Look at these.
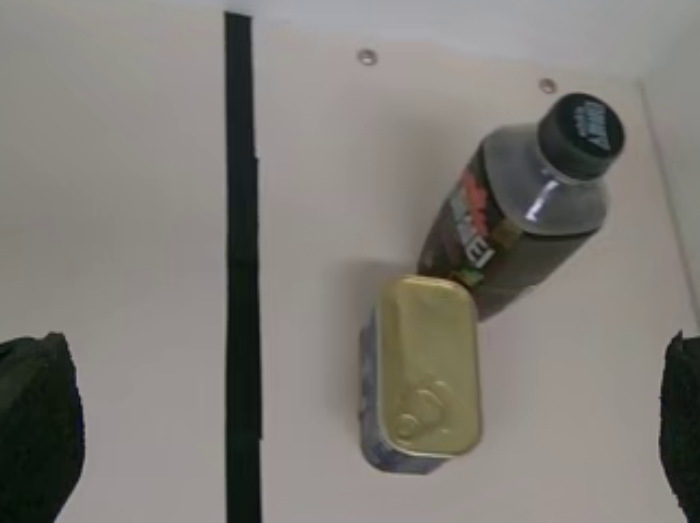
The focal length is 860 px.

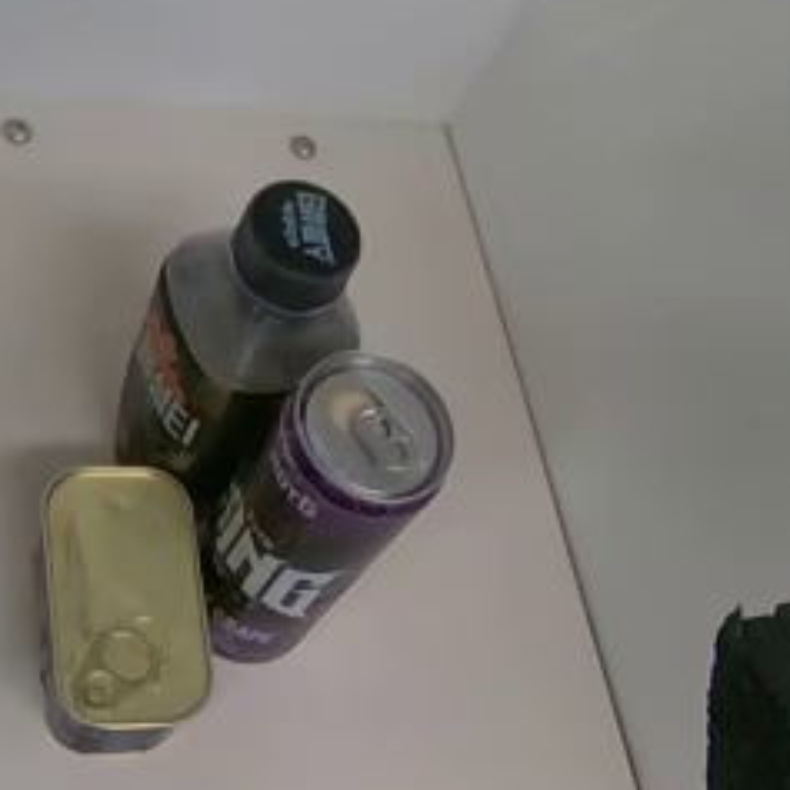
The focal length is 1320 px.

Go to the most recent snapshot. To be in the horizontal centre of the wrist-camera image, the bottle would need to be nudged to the right.
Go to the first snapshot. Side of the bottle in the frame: right.
